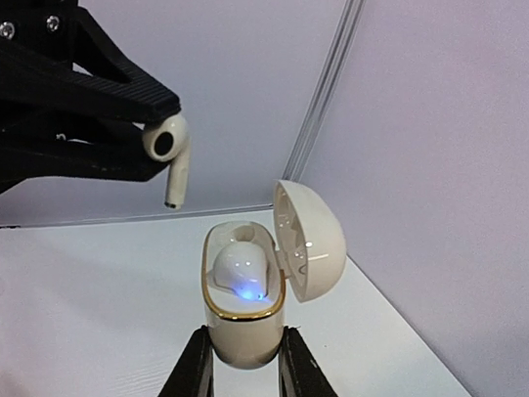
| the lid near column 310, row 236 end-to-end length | 3.0 cm |
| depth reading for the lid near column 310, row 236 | 7.9 cm |
